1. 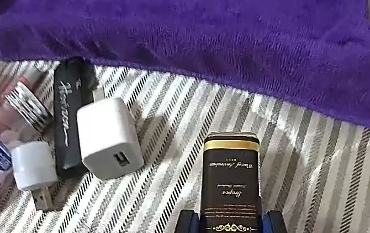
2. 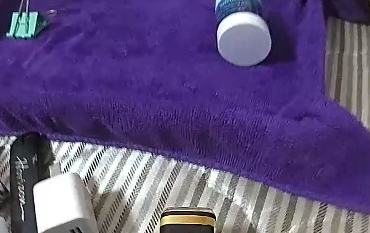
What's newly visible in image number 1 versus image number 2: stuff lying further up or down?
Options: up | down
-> down
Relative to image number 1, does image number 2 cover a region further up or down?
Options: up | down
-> up
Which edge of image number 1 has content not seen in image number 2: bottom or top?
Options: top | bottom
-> bottom
